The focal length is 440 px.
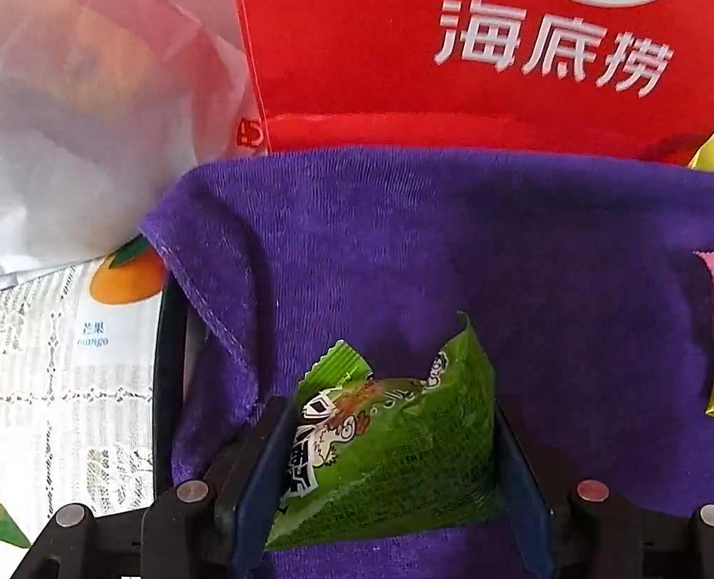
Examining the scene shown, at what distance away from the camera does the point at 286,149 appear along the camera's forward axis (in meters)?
0.172

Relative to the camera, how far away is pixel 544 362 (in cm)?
16.3

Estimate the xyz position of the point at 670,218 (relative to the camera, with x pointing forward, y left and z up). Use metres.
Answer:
(0.187, -0.168, 0.040)

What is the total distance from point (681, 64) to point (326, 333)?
185 millimetres

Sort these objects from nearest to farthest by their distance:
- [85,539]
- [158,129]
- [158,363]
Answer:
[85,539] → [158,363] → [158,129]

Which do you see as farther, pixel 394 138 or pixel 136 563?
pixel 394 138

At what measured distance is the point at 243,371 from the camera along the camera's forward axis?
0.151 metres

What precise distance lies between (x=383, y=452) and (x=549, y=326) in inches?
4.36

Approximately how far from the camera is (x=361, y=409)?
0.342 ft

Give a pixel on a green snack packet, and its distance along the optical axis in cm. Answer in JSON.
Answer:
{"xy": [392, 442], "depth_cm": 9.2}

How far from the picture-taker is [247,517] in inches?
2.84

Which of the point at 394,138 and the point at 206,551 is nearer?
the point at 206,551

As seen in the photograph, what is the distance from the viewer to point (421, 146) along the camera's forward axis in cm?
17.2

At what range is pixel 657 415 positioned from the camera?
150 millimetres

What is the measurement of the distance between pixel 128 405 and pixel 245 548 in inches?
4.49

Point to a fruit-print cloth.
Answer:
[10,407]

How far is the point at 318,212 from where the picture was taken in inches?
6.80

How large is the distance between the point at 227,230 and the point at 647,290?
0.634ft

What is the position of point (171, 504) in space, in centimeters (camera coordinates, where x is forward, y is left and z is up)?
(7.0, 3.6, -4.0)

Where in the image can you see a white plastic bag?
(10,89)

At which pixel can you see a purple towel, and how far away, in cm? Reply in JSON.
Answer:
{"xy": [469, 245], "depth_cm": 18.2}
